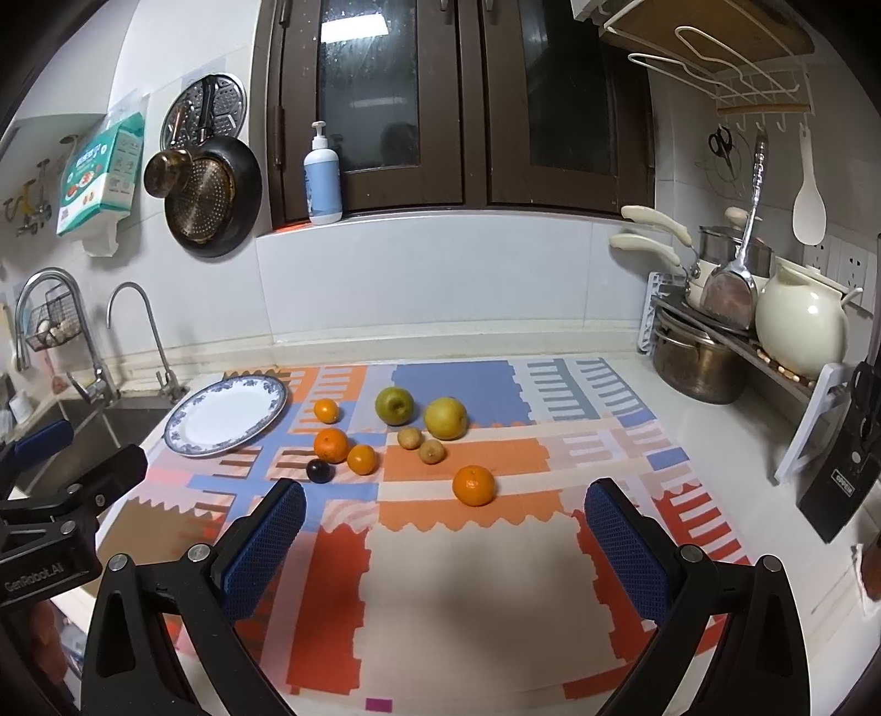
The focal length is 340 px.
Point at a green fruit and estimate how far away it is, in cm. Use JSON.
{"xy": [392, 403], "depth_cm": 40.5}
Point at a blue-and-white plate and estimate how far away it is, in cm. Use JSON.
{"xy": [221, 416], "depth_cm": 43.8}
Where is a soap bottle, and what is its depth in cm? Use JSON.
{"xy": [322, 162], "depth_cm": 43.7}
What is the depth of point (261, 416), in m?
0.433
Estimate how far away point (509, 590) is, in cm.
22.5
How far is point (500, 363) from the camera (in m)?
0.560
